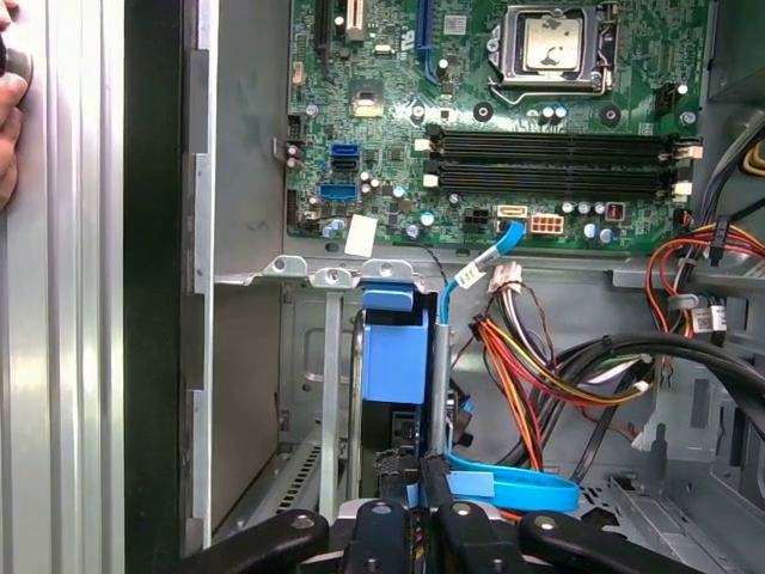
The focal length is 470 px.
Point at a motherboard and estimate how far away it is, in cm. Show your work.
Pixel: (447, 120)
Edges: (288, 115), (698, 127)
Apparent size = √((698 - 288)² + (127 - 115)²) = 410 px
Physical size ≈ 25.0 cm
Depth = focal length · physical size / apparent size = 470 · 25.0 / 410 = 28.7 cm
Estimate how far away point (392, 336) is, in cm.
16.1
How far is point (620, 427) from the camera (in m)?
0.311
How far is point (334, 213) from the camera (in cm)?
30.4
